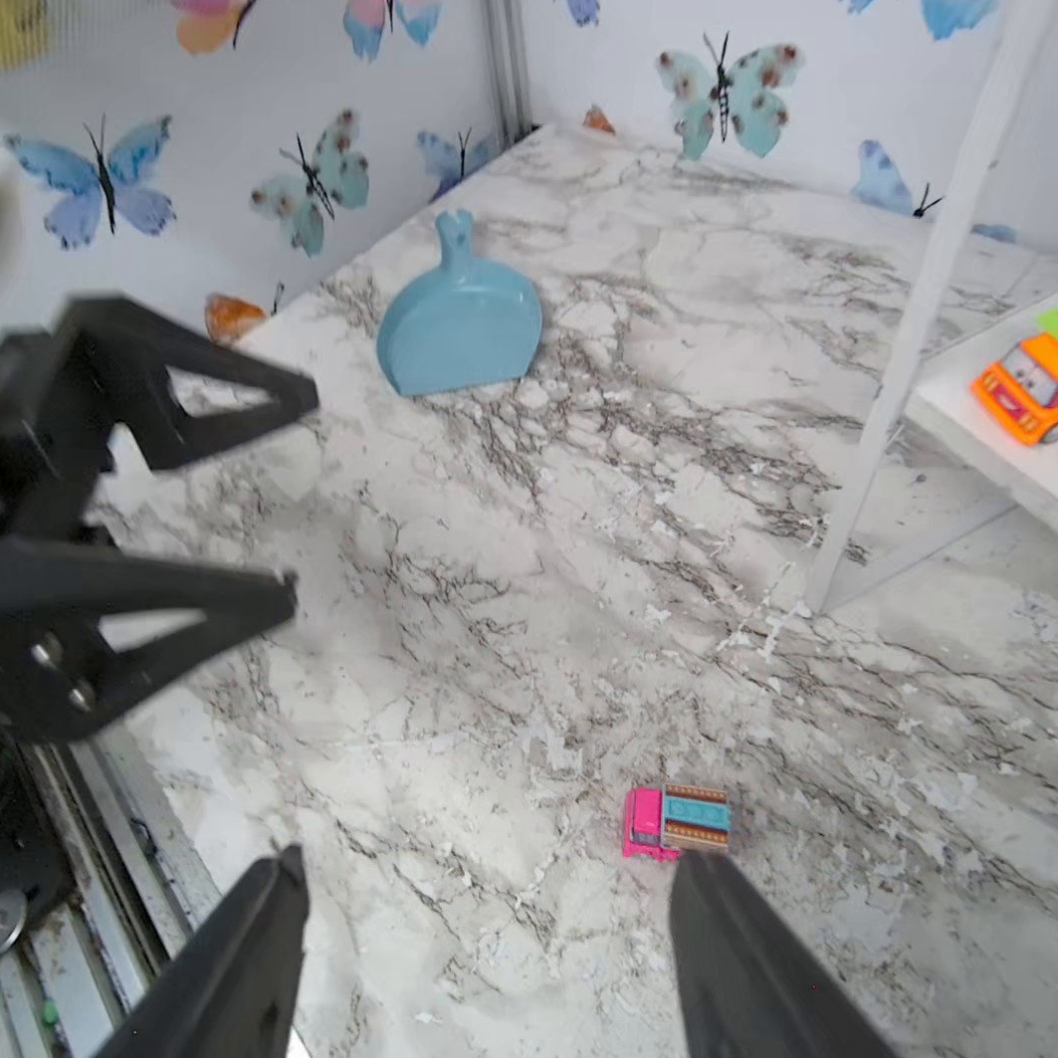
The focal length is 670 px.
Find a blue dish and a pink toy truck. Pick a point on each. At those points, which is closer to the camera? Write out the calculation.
Blue dish: pixel (461, 328), depth: about 58.6 cm
Pink toy truck: pixel (680, 817), depth: about 31.1 cm
Compare the depths: 31.1 < 58.6
Answer: pink toy truck
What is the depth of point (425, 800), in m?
0.36
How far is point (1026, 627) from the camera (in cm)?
35.9
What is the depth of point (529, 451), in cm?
49.7
